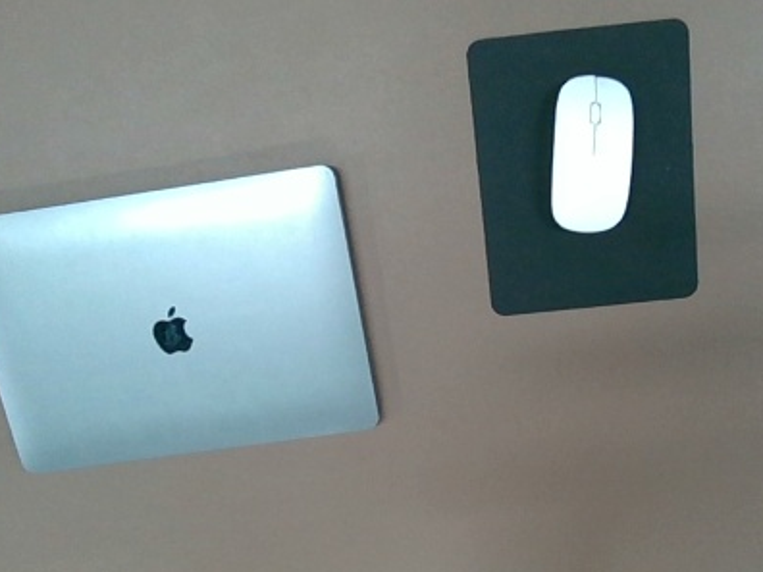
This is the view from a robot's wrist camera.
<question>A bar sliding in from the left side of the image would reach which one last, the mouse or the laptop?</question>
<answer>the mouse</answer>
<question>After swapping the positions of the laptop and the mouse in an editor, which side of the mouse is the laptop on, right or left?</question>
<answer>right</answer>
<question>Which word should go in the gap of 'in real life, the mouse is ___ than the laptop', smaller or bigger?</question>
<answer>smaller</answer>
